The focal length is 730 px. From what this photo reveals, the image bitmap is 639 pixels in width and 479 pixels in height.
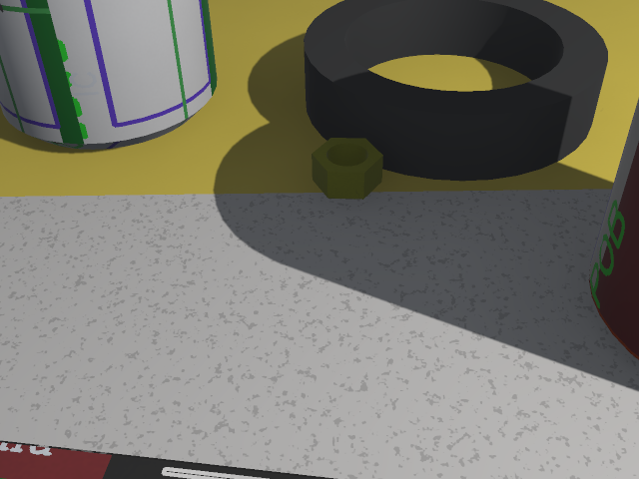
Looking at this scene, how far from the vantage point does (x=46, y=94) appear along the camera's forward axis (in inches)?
9.17

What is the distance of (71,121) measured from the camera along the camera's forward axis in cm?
23.8

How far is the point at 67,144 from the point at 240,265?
0.276 ft

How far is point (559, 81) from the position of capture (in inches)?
9.20

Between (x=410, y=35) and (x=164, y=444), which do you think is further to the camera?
(x=410, y=35)

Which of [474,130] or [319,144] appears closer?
[474,130]

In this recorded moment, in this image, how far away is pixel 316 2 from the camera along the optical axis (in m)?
0.348

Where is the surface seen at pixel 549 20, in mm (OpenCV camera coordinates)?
(84, -80, 270)

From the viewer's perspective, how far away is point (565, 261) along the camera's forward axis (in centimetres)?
20.3

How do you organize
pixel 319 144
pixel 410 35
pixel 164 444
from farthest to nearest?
pixel 410 35
pixel 319 144
pixel 164 444

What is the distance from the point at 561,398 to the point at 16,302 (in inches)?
5.48

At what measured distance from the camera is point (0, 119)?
269 millimetres

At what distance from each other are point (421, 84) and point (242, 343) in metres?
0.146

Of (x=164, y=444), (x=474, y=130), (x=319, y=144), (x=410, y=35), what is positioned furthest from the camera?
(x=410, y=35)

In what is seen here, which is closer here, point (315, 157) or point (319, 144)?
point (315, 157)

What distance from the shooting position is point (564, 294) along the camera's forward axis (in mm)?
193

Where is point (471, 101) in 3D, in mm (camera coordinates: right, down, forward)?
(47, -42, 225)

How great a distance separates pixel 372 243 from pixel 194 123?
0.301 ft

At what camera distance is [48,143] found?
255mm

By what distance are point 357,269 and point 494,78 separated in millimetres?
125

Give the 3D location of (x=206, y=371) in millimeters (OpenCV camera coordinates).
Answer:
(-27, 32, 175)

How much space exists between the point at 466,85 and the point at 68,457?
0.722 ft

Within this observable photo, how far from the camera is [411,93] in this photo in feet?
0.752
